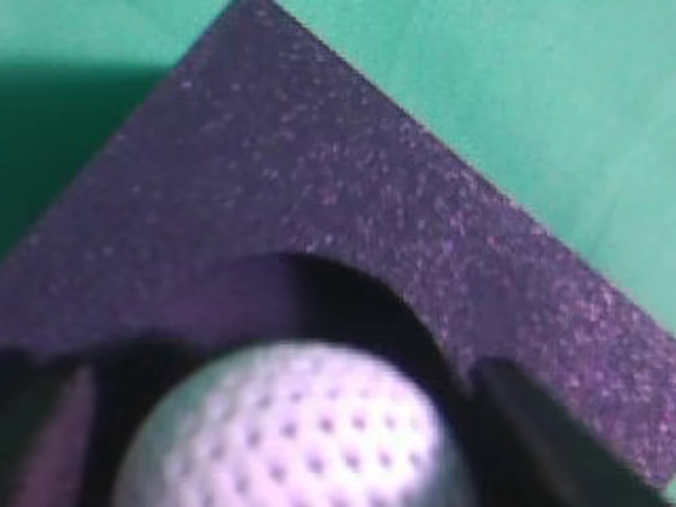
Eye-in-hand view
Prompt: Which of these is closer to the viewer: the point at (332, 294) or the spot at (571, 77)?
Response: the point at (332, 294)

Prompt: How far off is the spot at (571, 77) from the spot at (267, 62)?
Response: 0.122 m

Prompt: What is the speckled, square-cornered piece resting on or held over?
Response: A plain green surface.

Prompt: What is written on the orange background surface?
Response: The background is green, and no writing is visible.

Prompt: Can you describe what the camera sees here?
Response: A dark purple, speckled piece with a square corner lies over a green surface. A pale, rounded object covered in small dark dots is in front of a dark curved opening at the bottom. Dark, blurry shapes sit at the lower left and lower right, and the whole picture is a bit out of focus.

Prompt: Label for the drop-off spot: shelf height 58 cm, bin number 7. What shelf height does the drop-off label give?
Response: 58 cm

